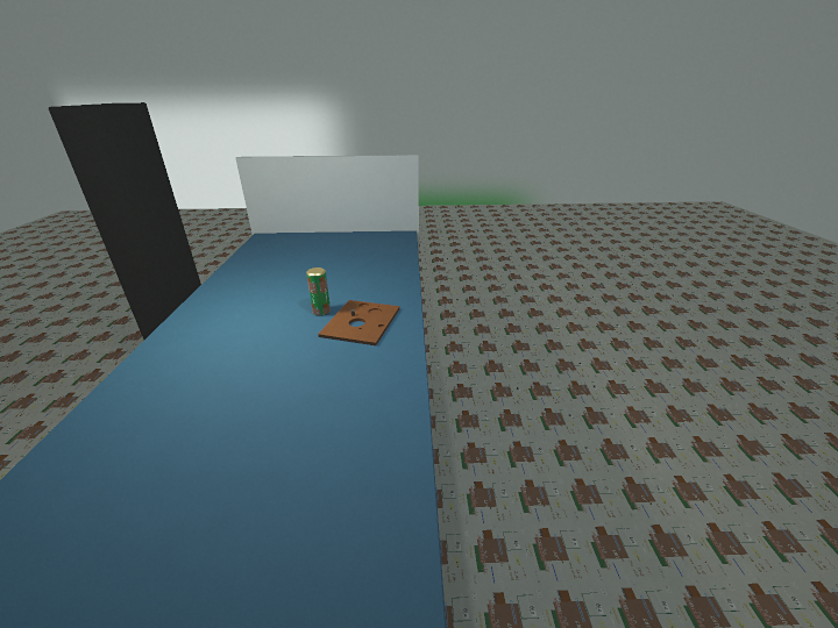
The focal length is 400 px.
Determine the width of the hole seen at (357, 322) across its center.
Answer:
4.7cm
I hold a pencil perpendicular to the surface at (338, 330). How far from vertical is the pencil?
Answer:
1 degree
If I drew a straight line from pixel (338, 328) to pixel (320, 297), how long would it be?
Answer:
11.7cm
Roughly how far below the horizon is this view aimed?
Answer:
30 degrees
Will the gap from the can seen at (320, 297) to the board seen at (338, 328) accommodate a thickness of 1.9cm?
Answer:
yes
